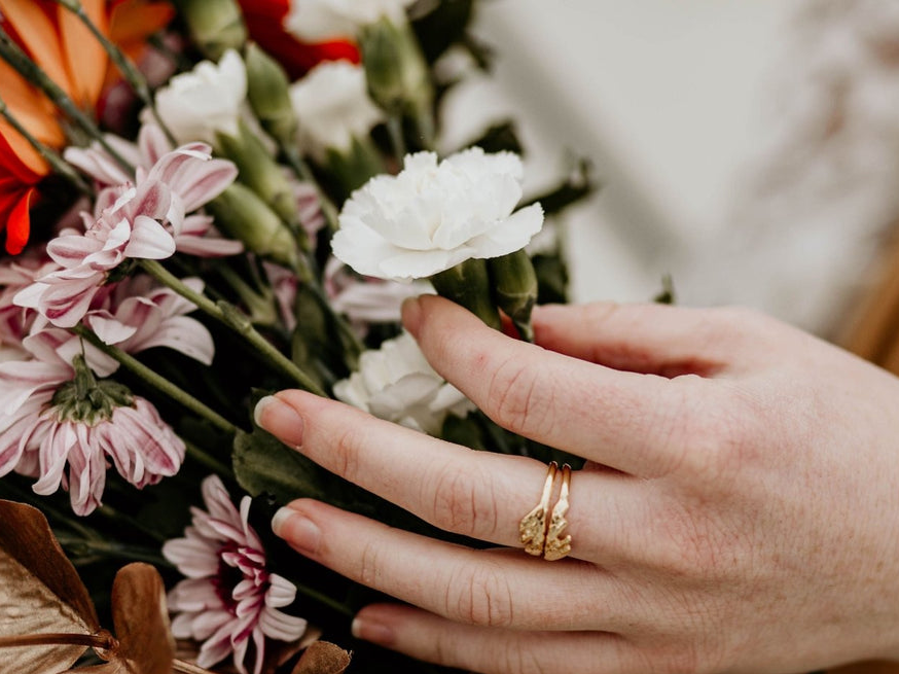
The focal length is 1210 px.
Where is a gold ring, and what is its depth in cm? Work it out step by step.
Position in the image: (549, 523)
Edge pixels: (542, 557), (560, 464)
Size in the image = sqrt((560 - 542)^2 + (557 - 464)^2) = 95 px
True size: about 2.4 cm
Depth = focal length * true size / size in the image = 1210 * 2.4 / 95 = 30.6 cm
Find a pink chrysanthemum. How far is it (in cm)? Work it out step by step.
Position in the image: (134, 231)
Edge pixels: (24, 306), (228, 163)
Size in the image = sqrt((228 - 24)^2 + (306 - 163)^2) = 249 px
True size: about 5.9 cm
Depth = focal length * true size / size in the image = 1210 * 5.9 / 249 = 28.7 cm
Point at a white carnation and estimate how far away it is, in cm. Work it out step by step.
Position in the image: (437, 216)
Edge pixels: (331, 243), (539, 204)
Size in the image = sqrt((539 - 331)^2 + (243 - 204)^2) = 212 px
True size: about 5.1 cm
Depth = focal length * true size / size in the image = 1210 * 5.1 / 212 = 29.1 cm
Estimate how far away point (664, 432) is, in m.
0.301
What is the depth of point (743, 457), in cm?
30.7
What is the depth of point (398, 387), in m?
0.317
